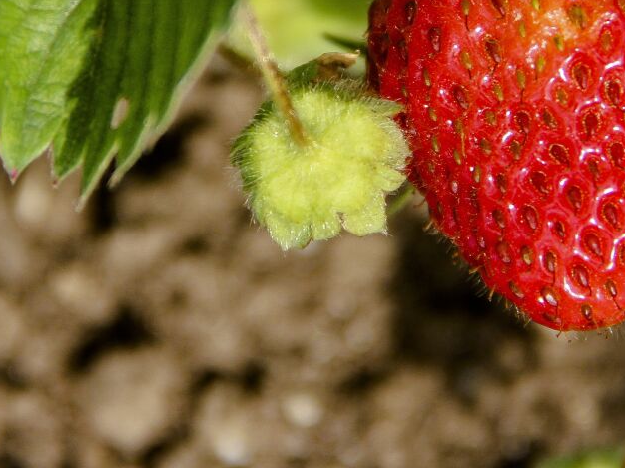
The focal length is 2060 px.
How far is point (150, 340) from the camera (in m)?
0.233
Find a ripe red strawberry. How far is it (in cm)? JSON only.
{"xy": [559, 103], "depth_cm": 15.0}
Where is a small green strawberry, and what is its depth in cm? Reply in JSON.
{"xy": [321, 162], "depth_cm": 14.6}
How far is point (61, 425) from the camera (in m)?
0.233
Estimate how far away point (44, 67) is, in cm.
15.5
